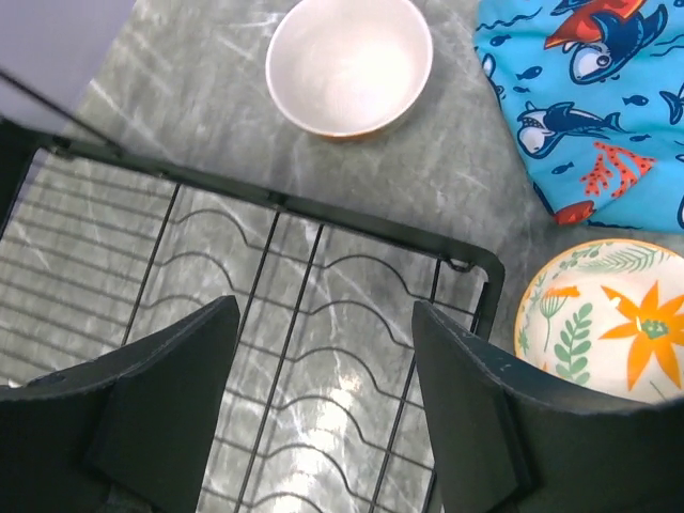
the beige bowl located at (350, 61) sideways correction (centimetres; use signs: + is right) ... 1.0
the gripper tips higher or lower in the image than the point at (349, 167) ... lower
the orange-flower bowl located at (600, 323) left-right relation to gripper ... right
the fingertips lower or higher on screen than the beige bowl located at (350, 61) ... lower
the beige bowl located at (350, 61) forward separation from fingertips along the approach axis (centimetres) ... 26.3
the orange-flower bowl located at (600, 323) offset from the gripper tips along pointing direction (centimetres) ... 6.9
